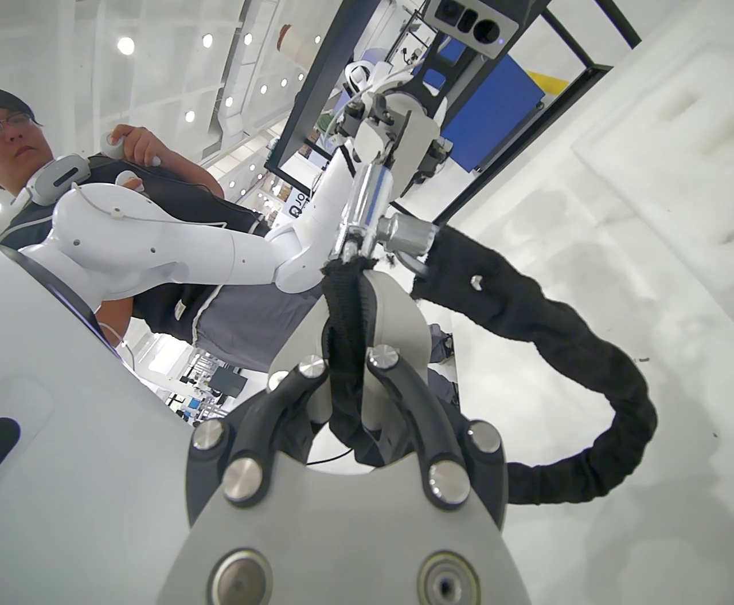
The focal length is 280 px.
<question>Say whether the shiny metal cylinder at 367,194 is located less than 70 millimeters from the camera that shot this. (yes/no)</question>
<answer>No.</answer>
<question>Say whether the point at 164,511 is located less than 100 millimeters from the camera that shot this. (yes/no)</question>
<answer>No.</answer>
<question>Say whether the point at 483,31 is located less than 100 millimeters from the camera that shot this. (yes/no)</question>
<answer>No.</answer>
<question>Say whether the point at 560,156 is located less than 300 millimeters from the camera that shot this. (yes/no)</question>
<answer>No.</answer>
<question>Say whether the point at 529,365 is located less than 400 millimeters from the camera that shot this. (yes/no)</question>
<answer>Yes.</answer>
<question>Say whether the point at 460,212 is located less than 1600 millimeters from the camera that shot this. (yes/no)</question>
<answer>Yes.</answer>
